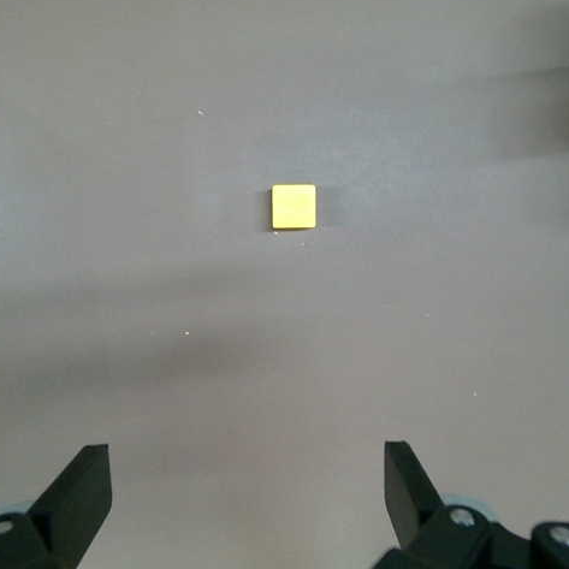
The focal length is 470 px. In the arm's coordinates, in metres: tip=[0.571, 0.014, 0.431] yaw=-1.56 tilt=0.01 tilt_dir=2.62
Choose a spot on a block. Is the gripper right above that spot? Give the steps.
Block: pixel (292, 207)
Going straight down, the gripper lands at: (268, 286)
Error right in the image ≈ 0.030 m
Error up in the image ≈ 0.098 m
Image right, in the arm's axes = (cos(yaw), sin(yaw)) = (cos(-1.56), sin(-1.56)) = (0.011, -1.000)
Image up, in the arm's axes = (-sin(yaw), cos(yaw)) = (1.000, 0.011)
Move = error right * image right + error up * image up = 0.030 * (0.011, -1.000) + 0.098 * (1.000, 0.011) = (0.098, -0.029) m
Goal = tip + move = (0.571, 0.014) + (0.098, -0.029) = (0.669, -0.015) m
Length of the move = sqrt(0.098^2 + (-0.029)^2) = 0.102 m
Lined up (within 0.02 m)? 0.102 >= 0.02, so no
